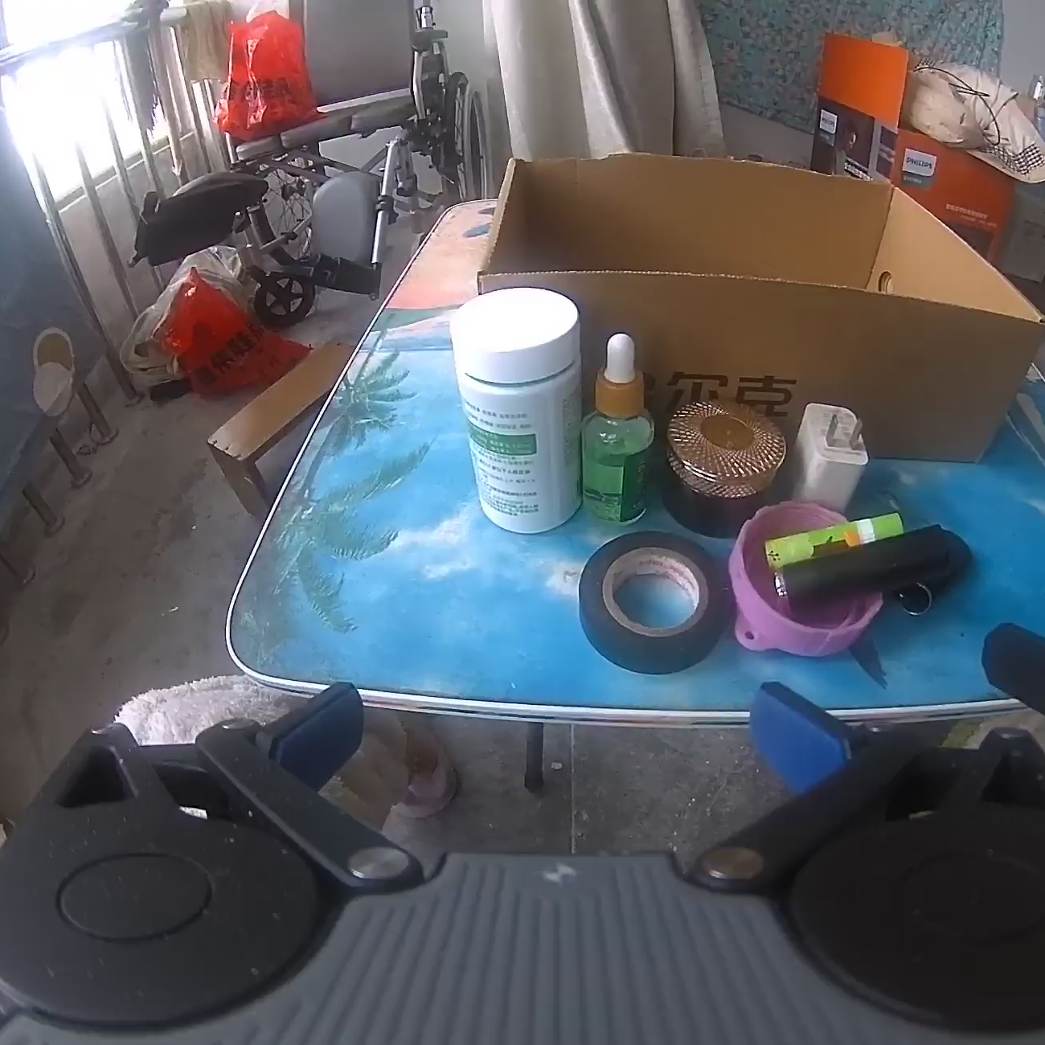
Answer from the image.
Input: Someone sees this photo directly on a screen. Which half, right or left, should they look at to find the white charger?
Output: right
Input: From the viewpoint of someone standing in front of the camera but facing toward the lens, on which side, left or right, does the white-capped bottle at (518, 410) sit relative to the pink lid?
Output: right
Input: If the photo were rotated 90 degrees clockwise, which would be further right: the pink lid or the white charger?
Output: the white charger
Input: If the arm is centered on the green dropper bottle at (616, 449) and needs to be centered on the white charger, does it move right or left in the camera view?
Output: right
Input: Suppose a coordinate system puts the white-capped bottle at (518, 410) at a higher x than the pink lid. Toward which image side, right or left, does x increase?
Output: left
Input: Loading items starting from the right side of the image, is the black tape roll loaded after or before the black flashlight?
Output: after
